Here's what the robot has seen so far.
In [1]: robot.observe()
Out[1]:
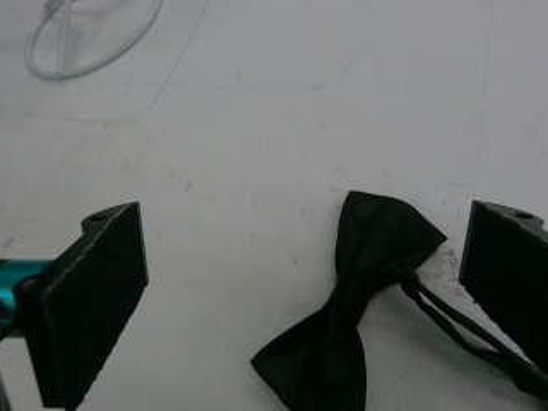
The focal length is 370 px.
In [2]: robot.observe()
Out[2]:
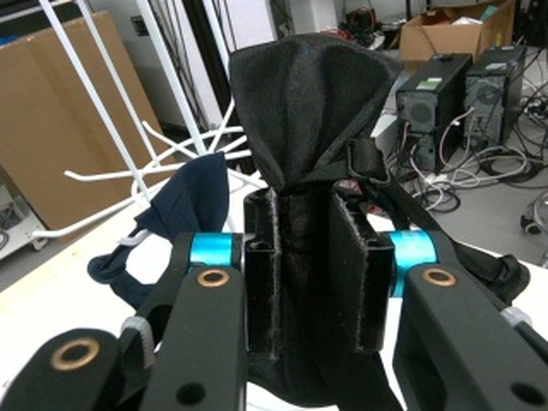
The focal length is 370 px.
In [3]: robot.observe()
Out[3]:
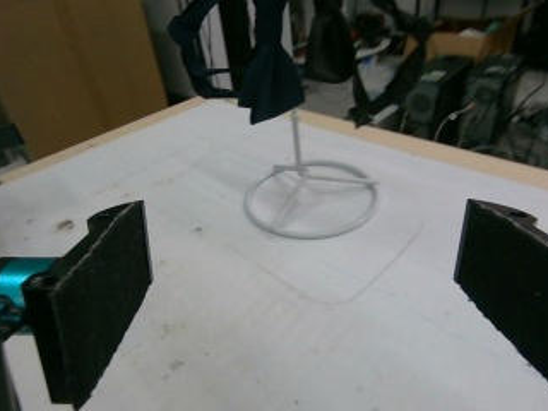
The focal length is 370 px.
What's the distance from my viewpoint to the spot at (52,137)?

Around 1.810 metres.

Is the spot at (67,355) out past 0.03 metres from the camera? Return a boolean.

True

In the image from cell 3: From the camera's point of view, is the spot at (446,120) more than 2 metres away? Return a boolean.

False

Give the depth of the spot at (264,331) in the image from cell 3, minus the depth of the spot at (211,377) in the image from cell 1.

0.093 metres.

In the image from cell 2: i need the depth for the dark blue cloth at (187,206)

Around 0.169 metres.

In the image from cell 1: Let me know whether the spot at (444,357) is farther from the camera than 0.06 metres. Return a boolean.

True

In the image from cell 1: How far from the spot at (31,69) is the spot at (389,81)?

Around 0.299 metres.

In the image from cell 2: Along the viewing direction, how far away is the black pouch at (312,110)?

Around 0.103 metres.

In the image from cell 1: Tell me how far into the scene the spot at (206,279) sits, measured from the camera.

Around 0.188 metres.

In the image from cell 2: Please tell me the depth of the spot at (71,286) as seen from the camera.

Around 0.503 metres.

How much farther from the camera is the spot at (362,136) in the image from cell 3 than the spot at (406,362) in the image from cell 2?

0.453 metres.

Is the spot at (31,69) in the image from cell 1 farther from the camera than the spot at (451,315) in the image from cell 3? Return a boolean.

True

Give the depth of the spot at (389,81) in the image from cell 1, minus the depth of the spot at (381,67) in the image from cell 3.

-2.488 metres.

